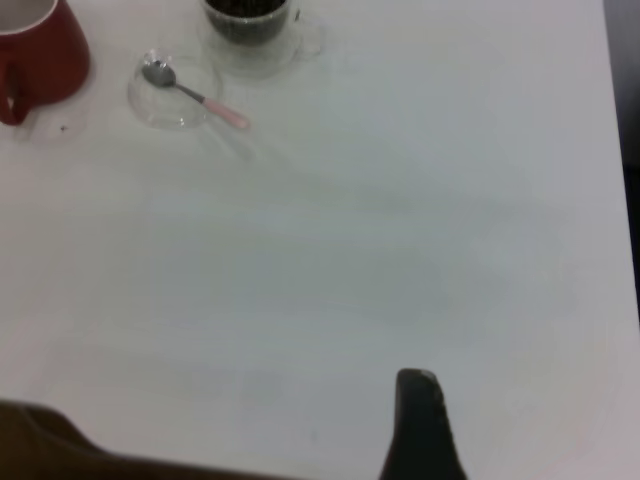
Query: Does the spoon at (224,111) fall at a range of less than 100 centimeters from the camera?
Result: Yes
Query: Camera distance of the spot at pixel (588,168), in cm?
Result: About 56.4 centimeters
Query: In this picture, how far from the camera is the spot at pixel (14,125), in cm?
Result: About 55.1 centimeters
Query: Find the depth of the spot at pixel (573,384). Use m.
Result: About 0.475 meters
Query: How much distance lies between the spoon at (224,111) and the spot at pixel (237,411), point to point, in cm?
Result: About 27.6 centimeters
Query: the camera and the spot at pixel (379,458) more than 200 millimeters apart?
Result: Yes
